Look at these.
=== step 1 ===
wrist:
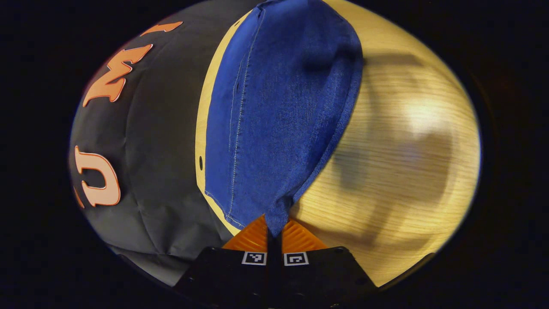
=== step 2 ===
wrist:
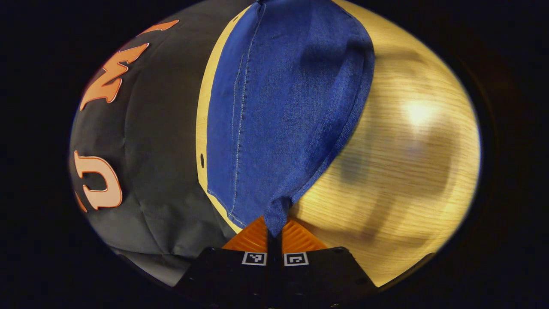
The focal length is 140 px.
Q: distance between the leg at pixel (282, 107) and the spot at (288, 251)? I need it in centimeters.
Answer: 14.2 centimeters.
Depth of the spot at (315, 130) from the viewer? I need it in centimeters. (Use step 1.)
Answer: 10.2 centimeters.
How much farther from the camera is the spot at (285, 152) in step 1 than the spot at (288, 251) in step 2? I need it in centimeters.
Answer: 5.9 centimeters.
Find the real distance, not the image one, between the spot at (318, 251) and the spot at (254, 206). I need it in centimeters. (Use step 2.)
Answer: 13.7 centimeters.
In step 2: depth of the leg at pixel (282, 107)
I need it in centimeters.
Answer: 12.9 centimeters.
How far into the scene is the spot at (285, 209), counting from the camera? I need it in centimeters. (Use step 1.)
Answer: 12.0 centimeters.
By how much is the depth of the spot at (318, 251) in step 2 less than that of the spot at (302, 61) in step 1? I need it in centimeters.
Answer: 3.4 centimeters.
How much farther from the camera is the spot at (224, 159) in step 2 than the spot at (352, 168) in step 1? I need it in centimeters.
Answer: 15.3 centimeters.
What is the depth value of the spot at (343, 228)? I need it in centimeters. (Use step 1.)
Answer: 9.5 centimeters.
